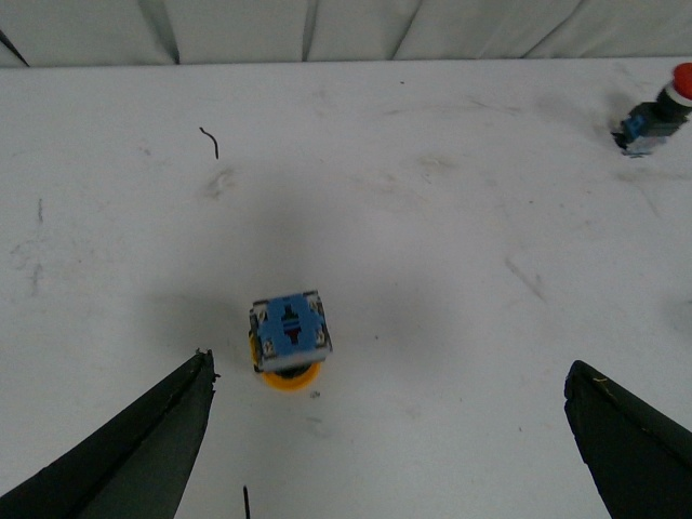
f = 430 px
| point x=594, y=309 vs point x=675, y=479 closest | Point x=675, y=479 |
| z offset point x=376, y=29 from point x=87, y=328 | 106 mm |
| est. distance point x=675, y=479 to point x=224, y=211 | 290 mm |
| range point x=376, y=29 to point x=87, y=328 | 321 mm |
| farther target (point x=489, y=354, point x=603, y=486) | Point x=489, y=354 |
| point x=224, y=211 range from camera | 311 mm |
| distance point x=594, y=309 to point x=489, y=354 | 96 mm |
